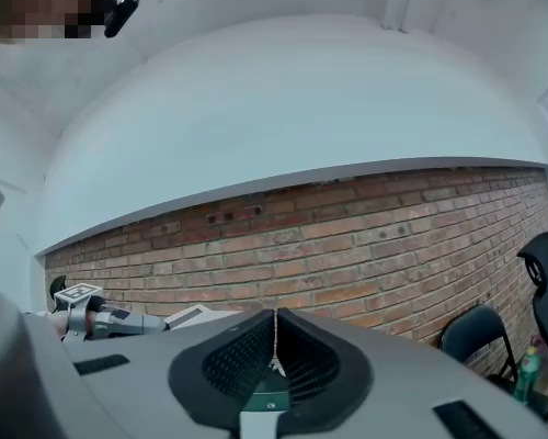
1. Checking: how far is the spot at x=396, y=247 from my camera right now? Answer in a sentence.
I'd say 53.1cm.
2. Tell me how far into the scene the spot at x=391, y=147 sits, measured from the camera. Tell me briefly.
Close to 48.5cm.
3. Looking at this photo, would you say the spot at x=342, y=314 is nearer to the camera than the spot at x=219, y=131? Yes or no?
Yes
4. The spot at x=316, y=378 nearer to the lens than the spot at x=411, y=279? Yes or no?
Yes
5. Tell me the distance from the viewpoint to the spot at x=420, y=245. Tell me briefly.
About 51.5cm from the camera.
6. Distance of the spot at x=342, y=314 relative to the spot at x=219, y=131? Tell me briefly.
Around 82.5cm.
